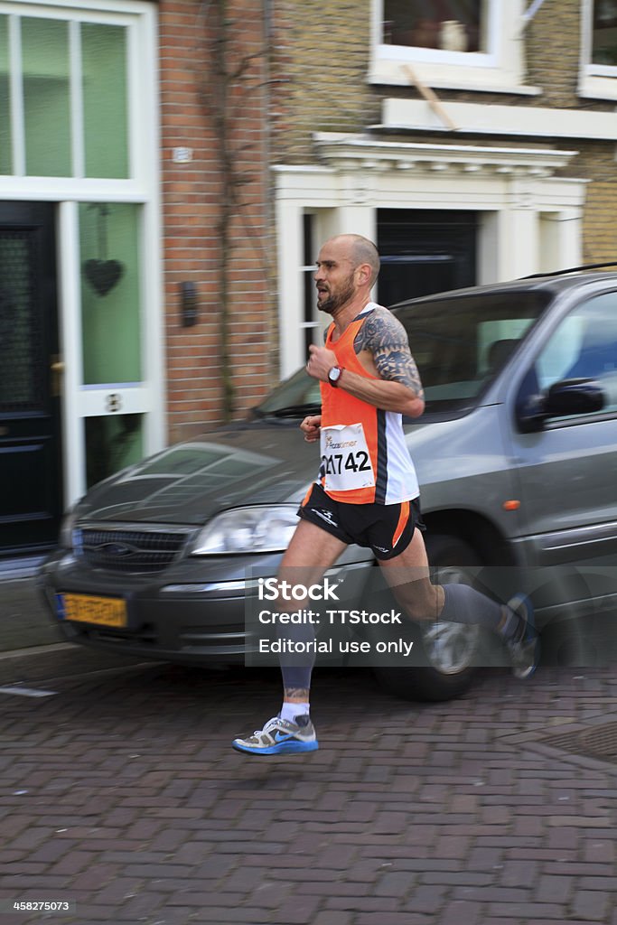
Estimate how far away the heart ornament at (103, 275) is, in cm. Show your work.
Edges: (81, 272), (125, 272)
Real size ~ 31.3 cm
Apparent size = 125 - 81 = 44 px
Focal length ~ 2530 px
Distance = focal length * real size / apparent size = 2530 * 31.3 / 44 = 1799.8 cm
